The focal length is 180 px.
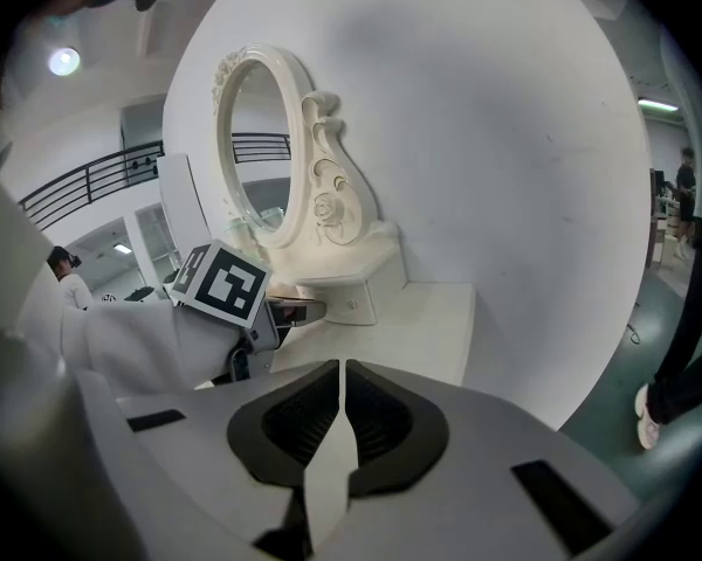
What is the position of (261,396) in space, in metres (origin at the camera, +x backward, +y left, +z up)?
(-0.060, 0.036, -0.048)

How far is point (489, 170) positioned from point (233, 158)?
821 mm

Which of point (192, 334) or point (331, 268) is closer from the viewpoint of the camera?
point (192, 334)

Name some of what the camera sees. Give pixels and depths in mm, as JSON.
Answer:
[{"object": "drawer", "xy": [351, 302], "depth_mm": 255}]

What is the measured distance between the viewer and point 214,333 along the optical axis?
0.437 ft

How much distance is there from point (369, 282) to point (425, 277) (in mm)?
146

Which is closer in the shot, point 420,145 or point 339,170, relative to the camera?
point 420,145

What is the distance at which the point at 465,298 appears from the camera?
252mm

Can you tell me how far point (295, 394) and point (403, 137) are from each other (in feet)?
1.13

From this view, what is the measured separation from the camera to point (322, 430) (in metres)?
0.08

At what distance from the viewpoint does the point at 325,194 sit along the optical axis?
1.064 ft

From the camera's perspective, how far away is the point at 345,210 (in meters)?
0.32

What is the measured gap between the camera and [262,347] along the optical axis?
0.508 ft

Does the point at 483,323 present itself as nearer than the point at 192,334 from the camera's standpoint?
No

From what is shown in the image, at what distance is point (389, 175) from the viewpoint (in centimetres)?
28.1

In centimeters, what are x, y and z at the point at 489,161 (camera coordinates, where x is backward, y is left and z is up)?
(-18.3, -19.6, 16.5)

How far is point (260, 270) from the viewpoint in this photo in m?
0.16

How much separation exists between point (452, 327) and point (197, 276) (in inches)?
11.03
